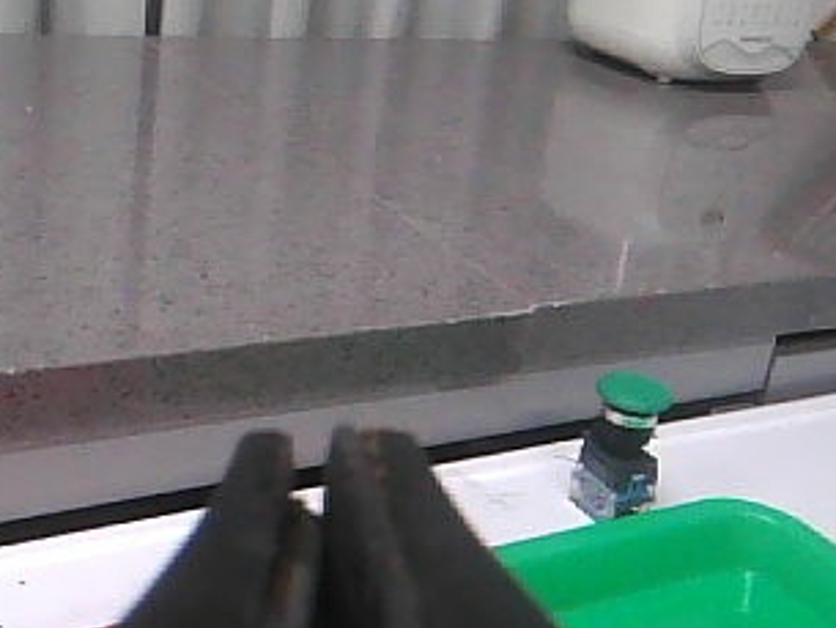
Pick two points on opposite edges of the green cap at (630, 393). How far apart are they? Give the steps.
Physical size ≈ 4.0 cm
Endpoints: (598, 393), (670, 393)
Size in the image = 670 - 598 = 72 px
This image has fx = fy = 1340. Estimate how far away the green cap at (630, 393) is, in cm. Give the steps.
Distance = focal length · physical size / size in the image = 1340 · 4.0 / 72 = 74.4 cm
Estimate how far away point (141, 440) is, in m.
0.67
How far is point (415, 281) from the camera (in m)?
0.77
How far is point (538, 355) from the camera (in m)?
0.77
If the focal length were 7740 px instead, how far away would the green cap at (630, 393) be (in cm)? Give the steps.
Distance = focal length · physical size / size in the image = 7740 · 4.0 / 72 = 430.0 cm
